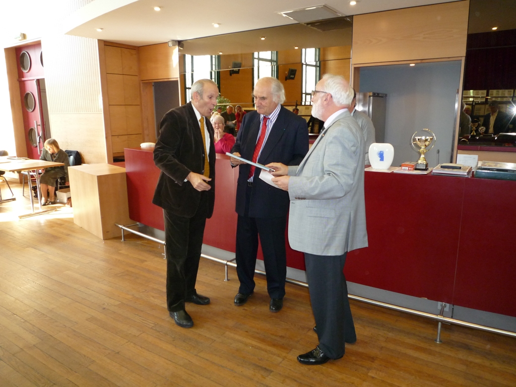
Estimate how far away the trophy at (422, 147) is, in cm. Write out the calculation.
Edges: (427, 128), (415, 169)
Real size ≈ 29.6 cm
Apparent size = √((427 - 415)² + (169 - 128)²) = 43 px
Focal length ≈ 370 px
Distance from the camera = focal length × real size / apparent size = 370 × 29.6 / 43 = 254.7 cm
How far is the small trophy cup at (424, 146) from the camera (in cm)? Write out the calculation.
Edges: (427, 128), (416, 169)
Real size ≈ 29.8 cm
Apparent size = √((427 - 416)² + (169 - 128)²) = 42 px
Distance from the camera = focal length × real size / apparent size = 370 × 29.8 / 42 = 262.5 cm
